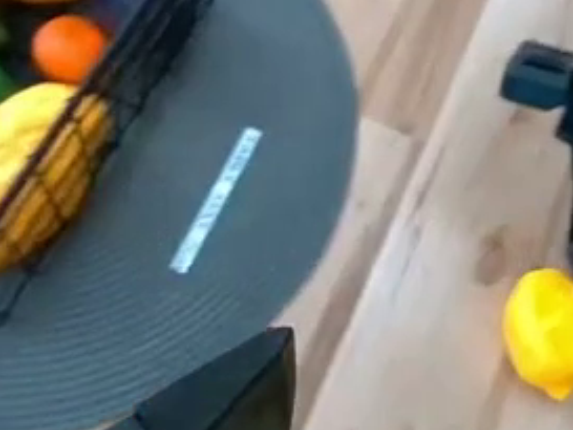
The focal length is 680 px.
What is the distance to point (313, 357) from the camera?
0.378m

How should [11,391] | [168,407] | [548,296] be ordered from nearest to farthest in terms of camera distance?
1. [168,407]
2. [548,296]
3. [11,391]

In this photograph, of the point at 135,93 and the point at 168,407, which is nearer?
the point at 168,407

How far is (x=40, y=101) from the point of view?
38.2cm

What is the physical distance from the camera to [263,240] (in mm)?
402

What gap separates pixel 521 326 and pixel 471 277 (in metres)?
0.051

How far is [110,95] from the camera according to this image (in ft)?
1.340

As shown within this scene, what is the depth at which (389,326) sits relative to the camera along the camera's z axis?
0.383 meters

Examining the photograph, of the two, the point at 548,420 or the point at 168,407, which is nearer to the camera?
the point at 168,407

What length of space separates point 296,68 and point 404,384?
209mm

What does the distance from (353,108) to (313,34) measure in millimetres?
58

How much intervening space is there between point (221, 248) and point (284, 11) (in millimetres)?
167

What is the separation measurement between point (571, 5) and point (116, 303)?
360 millimetres

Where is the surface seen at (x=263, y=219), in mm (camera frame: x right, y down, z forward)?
(-12, 3, 406)

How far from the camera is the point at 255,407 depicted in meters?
0.085

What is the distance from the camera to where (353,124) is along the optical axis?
1.404 ft

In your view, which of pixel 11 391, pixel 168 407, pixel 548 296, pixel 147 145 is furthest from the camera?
pixel 147 145

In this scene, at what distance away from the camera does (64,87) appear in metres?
0.396

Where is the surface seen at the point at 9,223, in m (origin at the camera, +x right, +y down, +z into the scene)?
(-0.132, 0.005, 0.357)

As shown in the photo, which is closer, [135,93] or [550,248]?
[550,248]

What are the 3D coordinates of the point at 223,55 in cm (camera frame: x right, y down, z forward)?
(-3.7, -10.0, 44.5)

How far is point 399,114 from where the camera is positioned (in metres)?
0.431

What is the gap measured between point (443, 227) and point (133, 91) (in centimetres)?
20.5
